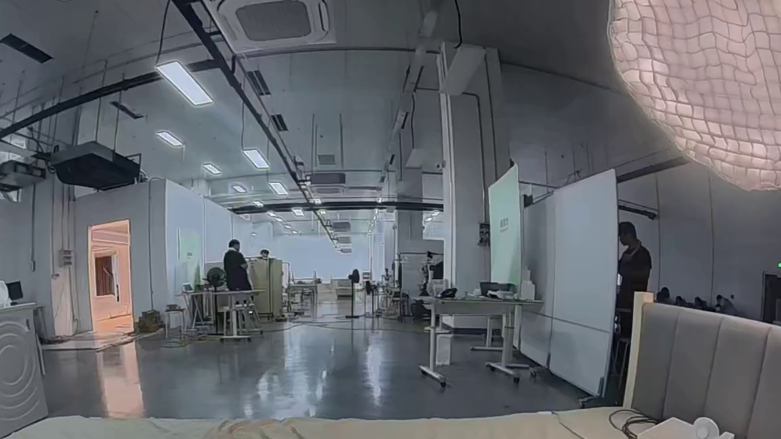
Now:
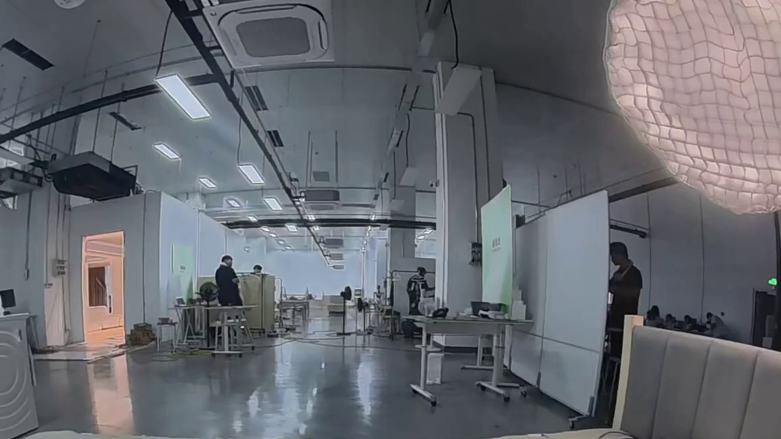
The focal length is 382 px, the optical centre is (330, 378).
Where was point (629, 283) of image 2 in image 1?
[638, 263]
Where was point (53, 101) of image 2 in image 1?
[54, 92]
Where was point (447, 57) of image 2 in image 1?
[450, 37]
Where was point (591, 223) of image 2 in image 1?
[599, 203]
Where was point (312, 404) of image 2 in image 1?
[322, 386]
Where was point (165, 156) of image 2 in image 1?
[169, 143]
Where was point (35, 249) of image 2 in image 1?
[40, 241]
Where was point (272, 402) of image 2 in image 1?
[282, 385]
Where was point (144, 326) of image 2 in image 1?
[153, 313]
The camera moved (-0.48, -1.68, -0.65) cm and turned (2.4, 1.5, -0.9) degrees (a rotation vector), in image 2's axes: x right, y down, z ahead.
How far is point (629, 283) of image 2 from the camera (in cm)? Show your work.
Same point in image 1: (638, 263)
Lens distortion: too large to triangulate
Depth by eye ≈ 330.3 cm
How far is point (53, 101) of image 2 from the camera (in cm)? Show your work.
Same point in image 1: (54, 92)
Lens distortion: too large to triangulate
Depth by eye ≈ 396.9 cm
